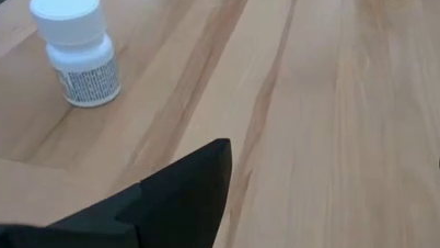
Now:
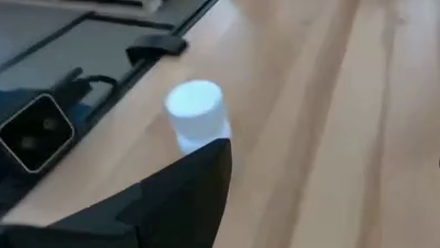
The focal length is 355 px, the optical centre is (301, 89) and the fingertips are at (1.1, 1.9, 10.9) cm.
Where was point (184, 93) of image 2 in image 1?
out of view
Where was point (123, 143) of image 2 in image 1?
out of view
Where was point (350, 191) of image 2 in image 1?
[238, 116]
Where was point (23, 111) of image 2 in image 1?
out of view
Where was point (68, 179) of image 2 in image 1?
out of view
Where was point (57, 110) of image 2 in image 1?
out of view
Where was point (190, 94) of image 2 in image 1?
out of view
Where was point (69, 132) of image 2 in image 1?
out of view
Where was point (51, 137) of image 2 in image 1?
out of view
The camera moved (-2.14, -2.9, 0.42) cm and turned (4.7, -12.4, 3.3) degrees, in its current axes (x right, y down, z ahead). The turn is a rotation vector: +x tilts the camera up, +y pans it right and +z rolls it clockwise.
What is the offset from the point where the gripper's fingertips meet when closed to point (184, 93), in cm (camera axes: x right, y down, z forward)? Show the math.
Match in image 1: out of view, so can't triangulate
Estimated depth ≈ 21.4 cm
Right of the camera = (x - centre x) × depth / focal length = (184 - 301) × 21.4 / 355 = -7.1 cm
Down from the camera = (y - centre y) × depth / focal length = (93 - 89) × 21.4 / 355 = 0.2 cm
Offset = (right, down, depth) - fingertips = (-7.1, 0.2, 21.4) - (1.1, 1.9, 10.9) = (-8.2, -1.7, 10.5) cm
Is that point where the fingertips would close? no
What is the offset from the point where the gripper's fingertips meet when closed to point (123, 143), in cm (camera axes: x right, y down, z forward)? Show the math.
Match in image 1: out of view, so can't triangulate
Estimated depth ≈ 27.4 cm
Right of the camera ≈ -13.9 cm
Down from the camera ≈ 4.1 cm
Offset = (right, down, depth) - fingertips = (-13.9, 4.1, 27.4) - (1.1, 1.9, 10.9) = (-15.0, 2.2, 16.5) cm
Is that point where the fingertips would close? no
